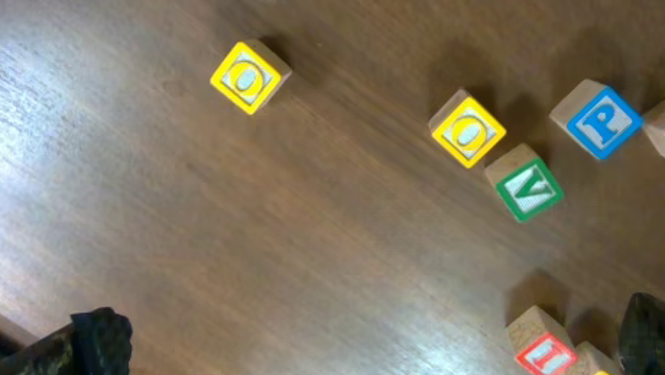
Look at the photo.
[request] If you cut the photo vertically between the yellow-faced cube at column 252, row 73 and the wooden block at column 467, row 131, would the wooden block at column 467, row 131 be on the right-hand piece?
[reply] Yes
[request] If the image centre were the origin and the x-axis pointed right, would the wooden block at column 467, row 131's x value be negative or positive?
[reply] Positive
